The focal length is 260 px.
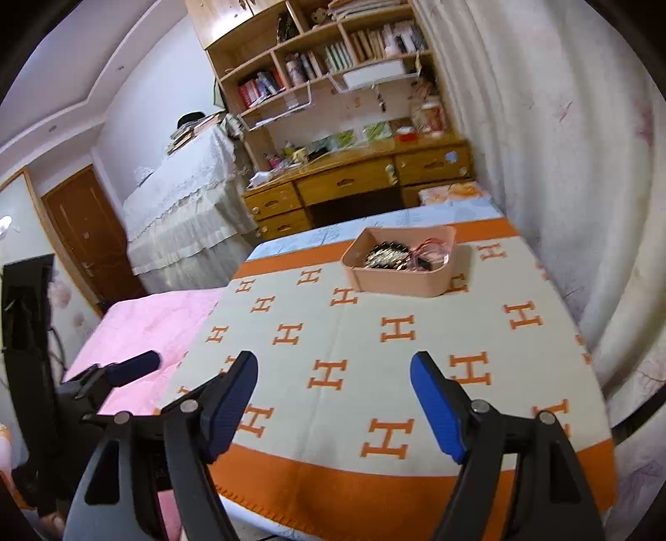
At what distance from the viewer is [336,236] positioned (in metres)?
0.610

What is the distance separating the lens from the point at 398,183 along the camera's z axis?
3.459ft

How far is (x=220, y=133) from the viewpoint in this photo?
1210 millimetres

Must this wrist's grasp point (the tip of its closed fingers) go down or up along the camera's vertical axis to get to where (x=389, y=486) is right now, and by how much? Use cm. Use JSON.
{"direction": "down", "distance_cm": 14.8}

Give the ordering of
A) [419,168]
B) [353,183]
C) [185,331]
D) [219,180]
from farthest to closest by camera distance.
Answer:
[219,180] > [353,183] > [419,168] > [185,331]

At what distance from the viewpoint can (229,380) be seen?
89 mm

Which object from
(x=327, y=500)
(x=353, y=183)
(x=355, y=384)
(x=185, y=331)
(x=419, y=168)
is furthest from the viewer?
(x=353, y=183)

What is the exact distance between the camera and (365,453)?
8.41 inches

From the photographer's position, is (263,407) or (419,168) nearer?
(263,407)

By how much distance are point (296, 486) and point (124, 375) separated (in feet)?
0.644

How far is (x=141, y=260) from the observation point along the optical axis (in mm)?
1809

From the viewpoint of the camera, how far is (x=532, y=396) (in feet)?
0.603

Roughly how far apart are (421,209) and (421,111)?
95.5 centimetres

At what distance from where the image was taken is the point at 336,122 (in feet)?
4.533

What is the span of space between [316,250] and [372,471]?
18.57 inches

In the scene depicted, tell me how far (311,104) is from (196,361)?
131.3cm

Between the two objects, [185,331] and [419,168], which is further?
[419,168]

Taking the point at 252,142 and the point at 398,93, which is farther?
the point at 252,142

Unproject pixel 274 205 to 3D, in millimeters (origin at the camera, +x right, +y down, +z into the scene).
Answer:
(-317, -434, 1284)

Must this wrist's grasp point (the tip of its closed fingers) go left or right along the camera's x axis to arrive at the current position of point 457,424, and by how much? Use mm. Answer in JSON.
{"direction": "right", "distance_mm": 39}

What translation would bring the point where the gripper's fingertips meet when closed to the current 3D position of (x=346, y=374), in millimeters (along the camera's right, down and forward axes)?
(14, 71, 170)

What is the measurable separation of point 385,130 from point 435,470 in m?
1.644

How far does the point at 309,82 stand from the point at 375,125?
0.514 metres

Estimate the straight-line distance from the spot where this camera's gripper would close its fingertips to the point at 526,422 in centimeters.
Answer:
9.6

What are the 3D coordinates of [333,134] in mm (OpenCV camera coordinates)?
(-5, -989, 1438)

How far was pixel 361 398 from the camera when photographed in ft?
0.876

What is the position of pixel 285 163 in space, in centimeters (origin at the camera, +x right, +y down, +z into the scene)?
(-31.0, -78.1, 145.6)
